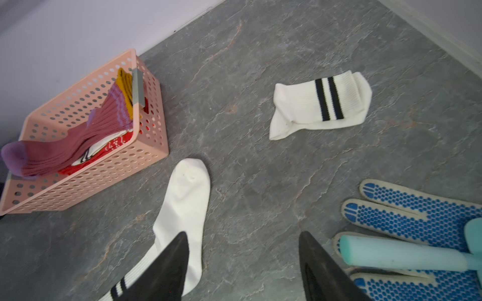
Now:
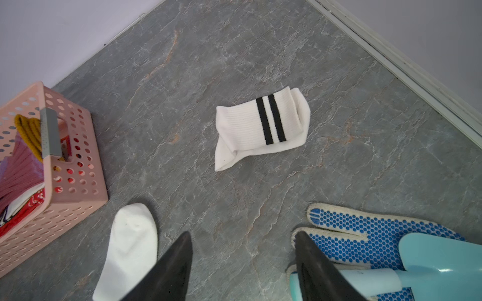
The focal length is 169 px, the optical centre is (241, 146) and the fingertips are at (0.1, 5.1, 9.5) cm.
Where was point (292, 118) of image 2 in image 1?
[352, 97]
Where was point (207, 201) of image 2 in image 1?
[258, 165]
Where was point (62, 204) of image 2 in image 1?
[142, 144]
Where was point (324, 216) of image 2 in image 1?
[379, 192]
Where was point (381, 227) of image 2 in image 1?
[444, 209]
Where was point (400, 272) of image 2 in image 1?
[466, 254]
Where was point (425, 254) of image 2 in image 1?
out of view
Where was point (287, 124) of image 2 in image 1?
[346, 103]
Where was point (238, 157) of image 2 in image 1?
[292, 129]
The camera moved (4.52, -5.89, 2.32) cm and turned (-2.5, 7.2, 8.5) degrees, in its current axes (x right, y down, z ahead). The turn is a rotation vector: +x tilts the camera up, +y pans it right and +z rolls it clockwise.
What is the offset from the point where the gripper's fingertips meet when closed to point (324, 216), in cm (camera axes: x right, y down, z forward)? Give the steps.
Match in image 1: (379, 192)
Lens distortion: small
Corrected for the turn = (379, 192) rotated by (2.5, -7.2, -8.5) degrees = (350, 163)
Parallax in y = 163 - 216 = -53 px
Pixels from centre = 163 - 146 = 17 px
Depth = (focal length · move down - pixels from centre · move ahead) / parallax = (169 · (-5.89) - 17 · 2.32) / (-53) = (-995.41 - 39.44) / (-53) = -1034.85 / (-53) = 19.5 cm
Right of the camera ≈ 9.4 cm
Down from the camera ≈ 7.6 cm
From the fingertips = (right, down, depth) - fingertips = (9.4, 7.6, 19.5) - (0.1, 5.1, 9.5) = (9.3, 2.5, 10.0) cm
Between the fingers? no
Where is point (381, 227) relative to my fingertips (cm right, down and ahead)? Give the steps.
Match in image 1: (444, 209)
Lens distortion: small
Corrected for the turn = (444, 209) rotated by (2.5, -7.2, -8.5) degrees = (402, 168)
Parallax in y = 168 - 227 = -59 px
Pixels from centre = 168 - 146 = 22 px
Depth = (focal length · move down - pixels from centre · move ahead) / parallax = (169 · (-5.89) - 22 · 2.32) / (-59) = (-995.41 - 51.04) / (-59) = -1046.45 / (-59) = 17.7 cm
Right of the camera ≈ 14.6 cm
Down from the camera ≈ 8.0 cm
From the fingertips = (right, down, depth) - fingertips = (14.6, 8.0, 17.7) - (0.1, 5.1, 9.5) = (14.5, 2.9, 8.2) cm
Between the fingers? no
